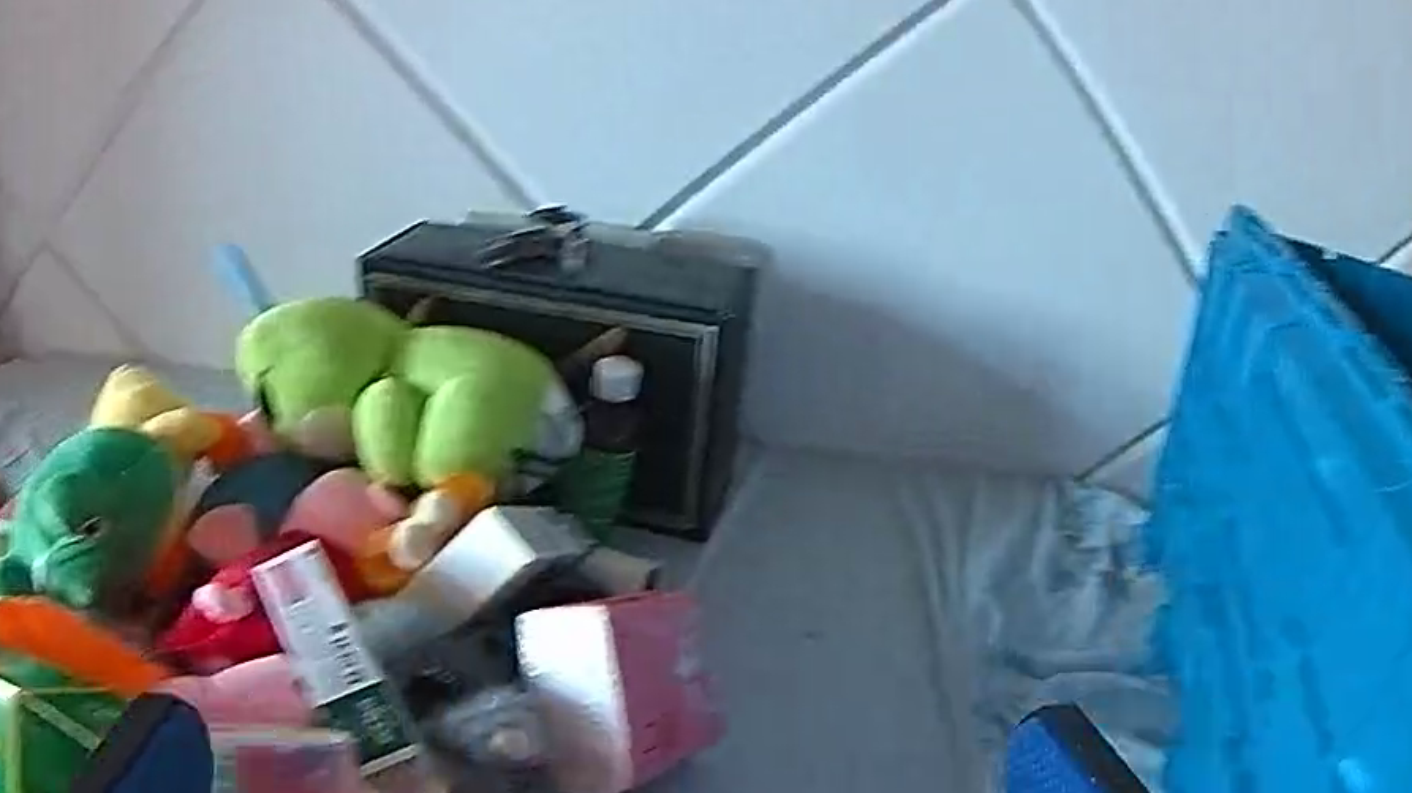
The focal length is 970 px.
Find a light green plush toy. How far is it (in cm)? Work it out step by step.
Pixel: (343, 375)
Edges: (238, 359), (578, 442)
Size in pixels = sqrt((578 - 238)^2 + (442 - 359)^2) = 350 px
Physical size: about 21.3 cm
Depth = focal length * physical size / size in pixels = 970 * 21.3 / 350 = 59.0 cm
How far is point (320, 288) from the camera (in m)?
0.847
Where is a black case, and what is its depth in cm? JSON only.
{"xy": [685, 304], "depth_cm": 63.4}
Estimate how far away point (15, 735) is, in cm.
29.9
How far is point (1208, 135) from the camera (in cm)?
63.4
